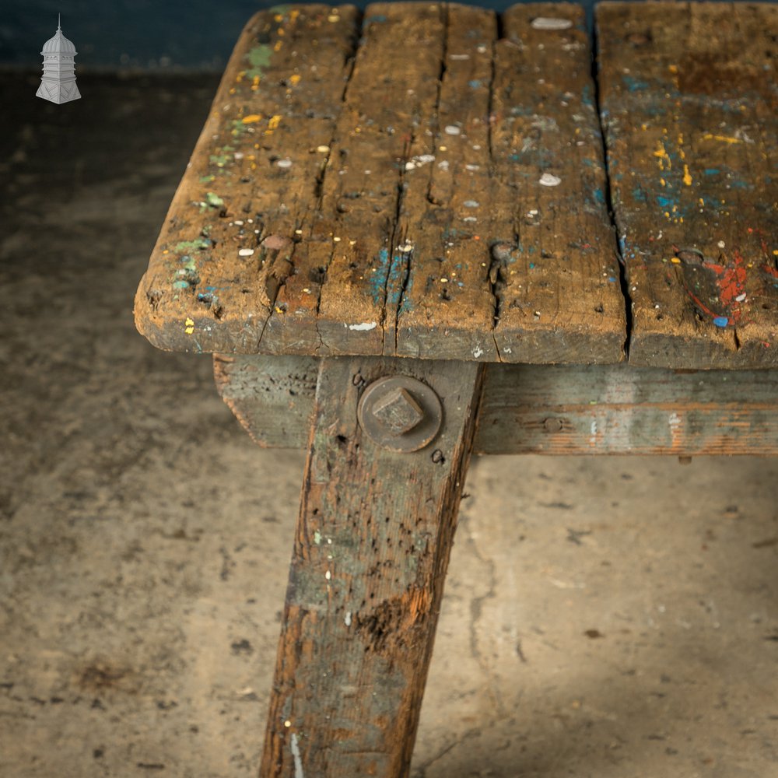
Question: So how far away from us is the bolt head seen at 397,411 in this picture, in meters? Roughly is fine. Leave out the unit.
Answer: 0.94

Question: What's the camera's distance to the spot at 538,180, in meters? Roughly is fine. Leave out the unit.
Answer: 1.01

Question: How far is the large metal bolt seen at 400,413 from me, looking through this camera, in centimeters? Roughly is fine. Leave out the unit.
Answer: 94

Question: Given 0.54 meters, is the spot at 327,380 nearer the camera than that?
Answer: no

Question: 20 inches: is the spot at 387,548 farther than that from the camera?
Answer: yes

